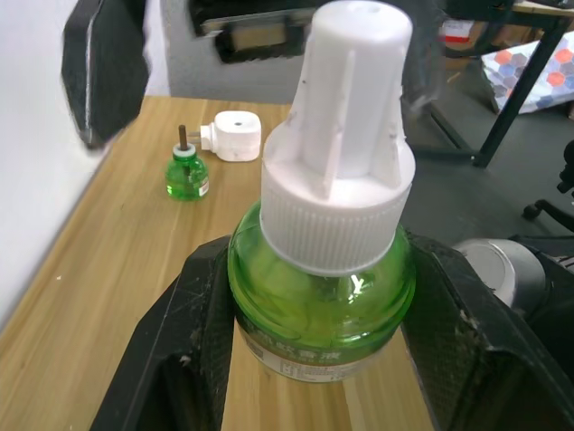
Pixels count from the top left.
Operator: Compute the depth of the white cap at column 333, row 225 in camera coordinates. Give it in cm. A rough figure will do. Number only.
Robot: 6
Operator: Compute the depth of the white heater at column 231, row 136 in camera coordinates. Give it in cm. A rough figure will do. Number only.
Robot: 41
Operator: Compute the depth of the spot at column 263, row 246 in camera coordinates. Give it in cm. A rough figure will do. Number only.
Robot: 7
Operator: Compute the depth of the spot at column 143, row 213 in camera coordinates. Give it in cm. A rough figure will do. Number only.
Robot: 35
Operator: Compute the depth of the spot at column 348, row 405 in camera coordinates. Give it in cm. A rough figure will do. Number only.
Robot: 24
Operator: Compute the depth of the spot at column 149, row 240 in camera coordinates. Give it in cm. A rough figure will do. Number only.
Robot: 32
